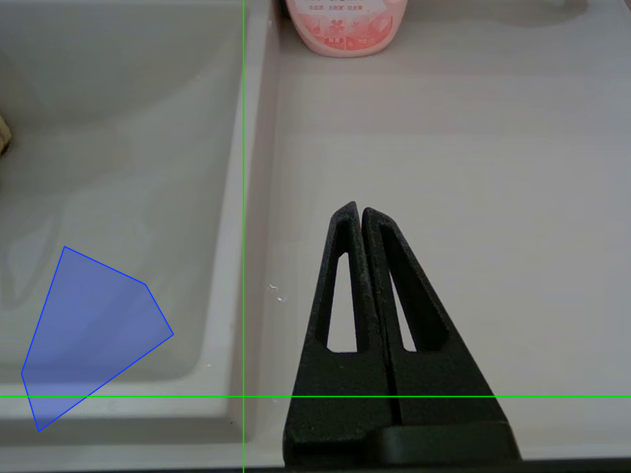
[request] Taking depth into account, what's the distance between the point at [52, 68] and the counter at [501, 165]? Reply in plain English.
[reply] Roughly 40.5 centimeters in a straight line.
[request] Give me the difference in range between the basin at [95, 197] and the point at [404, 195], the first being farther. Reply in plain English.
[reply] Something like 6.3 centimeters.
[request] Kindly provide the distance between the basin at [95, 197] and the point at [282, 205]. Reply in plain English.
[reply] I get 18.3 centimeters.
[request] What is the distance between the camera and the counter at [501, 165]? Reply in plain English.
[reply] 33.1 centimeters from the camera.
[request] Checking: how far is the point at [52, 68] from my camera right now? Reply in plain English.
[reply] The camera is 39.2 centimeters from the point at [52, 68].
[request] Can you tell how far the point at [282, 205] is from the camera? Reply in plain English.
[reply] The depth is 32.1 centimeters.
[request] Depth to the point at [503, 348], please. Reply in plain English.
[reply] Close to 25.8 centimeters.
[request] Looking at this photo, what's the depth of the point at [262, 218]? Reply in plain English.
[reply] Depth: 29.3 centimeters.
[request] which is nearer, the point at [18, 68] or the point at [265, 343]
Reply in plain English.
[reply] Pretty sure it's the point at [265, 343].
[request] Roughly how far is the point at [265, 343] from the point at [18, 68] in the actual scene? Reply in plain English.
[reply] They're about 34.9 centimeters apart.
